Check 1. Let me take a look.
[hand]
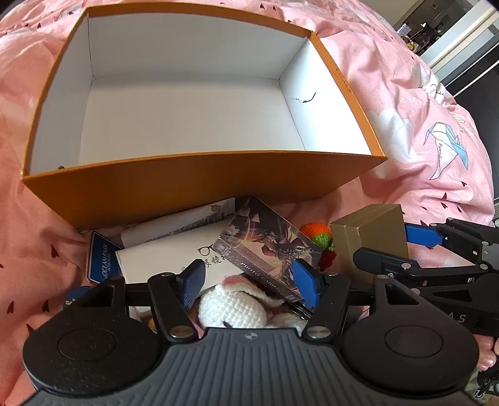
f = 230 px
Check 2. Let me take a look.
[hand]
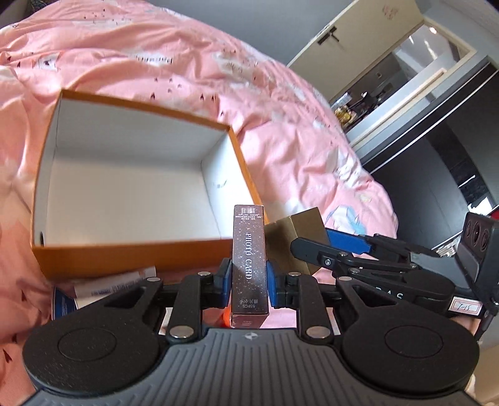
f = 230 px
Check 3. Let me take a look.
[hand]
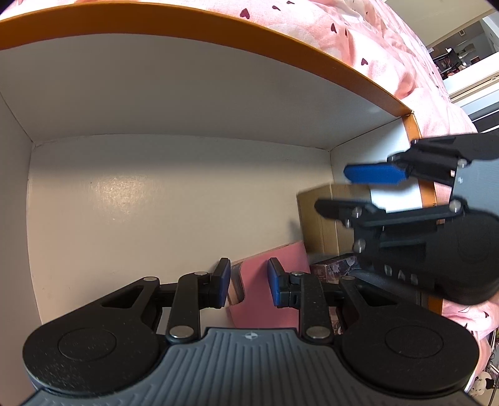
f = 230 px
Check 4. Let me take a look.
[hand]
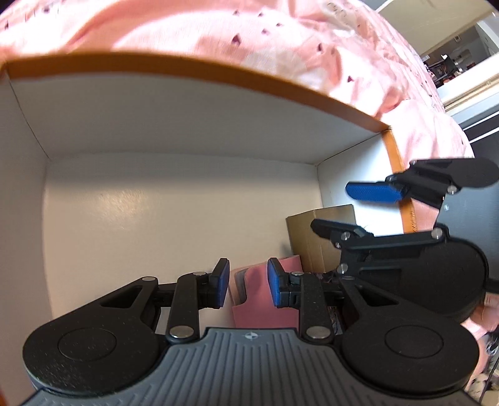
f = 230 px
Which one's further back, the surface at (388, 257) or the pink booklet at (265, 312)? pink booklet at (265, 312)
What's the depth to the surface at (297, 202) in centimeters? 25.6
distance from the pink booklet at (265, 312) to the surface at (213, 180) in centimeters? 12.7
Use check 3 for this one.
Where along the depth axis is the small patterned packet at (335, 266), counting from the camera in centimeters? 19.1
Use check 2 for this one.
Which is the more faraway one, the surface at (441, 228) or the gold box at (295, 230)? surface at (441, 228)
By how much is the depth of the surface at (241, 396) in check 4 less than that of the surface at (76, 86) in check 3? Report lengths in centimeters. 4.3
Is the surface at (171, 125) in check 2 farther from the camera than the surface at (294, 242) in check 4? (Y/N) Y
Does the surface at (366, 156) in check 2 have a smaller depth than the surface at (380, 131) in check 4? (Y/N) N
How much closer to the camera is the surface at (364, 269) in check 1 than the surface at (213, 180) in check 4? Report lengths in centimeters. 5.0
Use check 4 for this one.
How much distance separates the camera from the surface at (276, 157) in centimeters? 24.2
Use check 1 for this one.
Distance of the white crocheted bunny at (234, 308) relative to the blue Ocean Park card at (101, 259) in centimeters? 12.1
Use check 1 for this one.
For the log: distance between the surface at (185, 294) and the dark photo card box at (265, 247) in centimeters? 10.0
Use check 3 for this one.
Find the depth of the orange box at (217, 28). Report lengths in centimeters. 7.3
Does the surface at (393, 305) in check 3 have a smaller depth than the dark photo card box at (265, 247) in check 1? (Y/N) Y
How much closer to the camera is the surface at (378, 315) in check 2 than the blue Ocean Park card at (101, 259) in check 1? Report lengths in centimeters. 10.7
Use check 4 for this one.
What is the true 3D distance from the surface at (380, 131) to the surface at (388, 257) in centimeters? 13.8
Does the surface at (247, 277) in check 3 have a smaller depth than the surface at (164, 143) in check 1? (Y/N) Y
